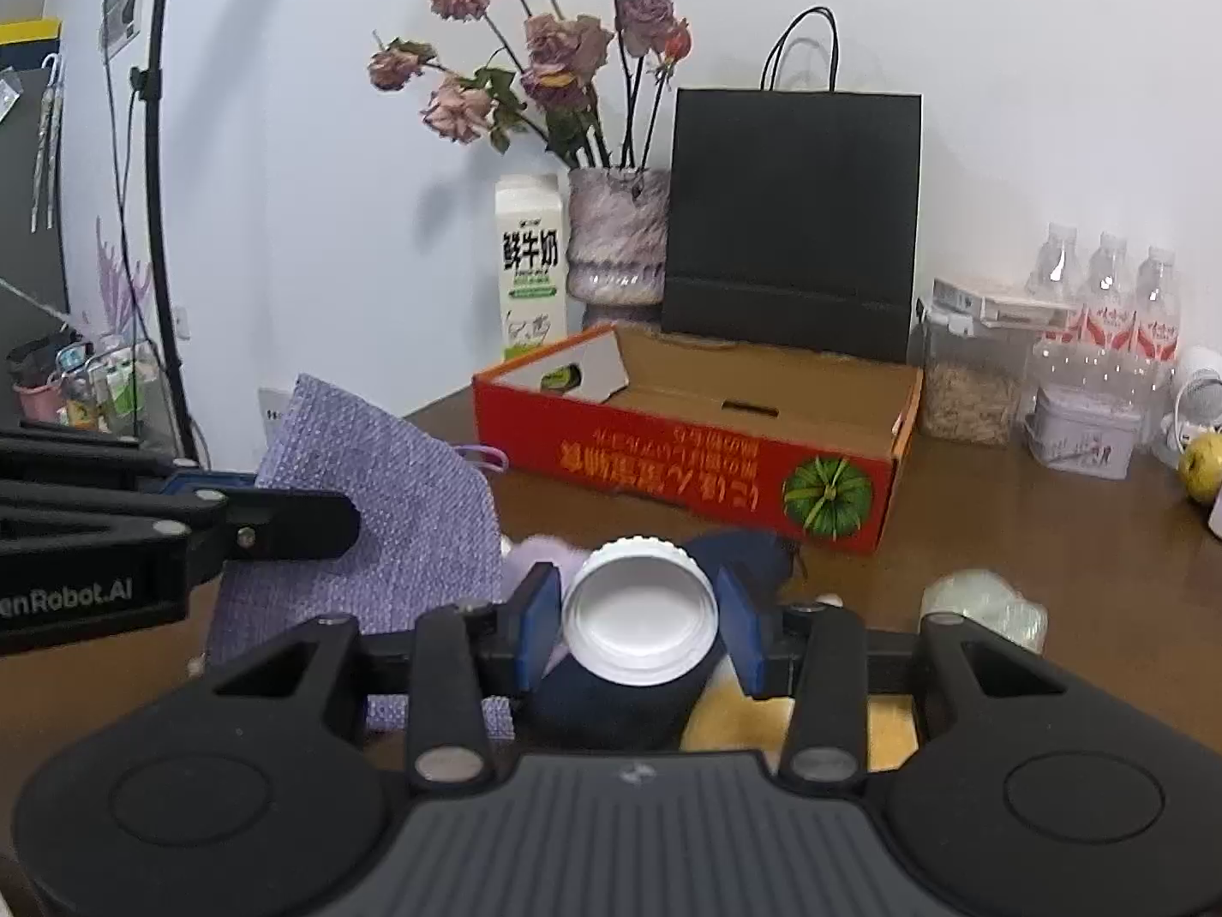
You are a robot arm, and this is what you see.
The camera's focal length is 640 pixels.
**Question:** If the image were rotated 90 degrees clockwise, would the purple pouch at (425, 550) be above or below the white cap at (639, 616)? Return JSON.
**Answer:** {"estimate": "above"}

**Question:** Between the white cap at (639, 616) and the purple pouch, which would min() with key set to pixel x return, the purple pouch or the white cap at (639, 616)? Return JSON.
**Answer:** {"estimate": "the purple pouch"}

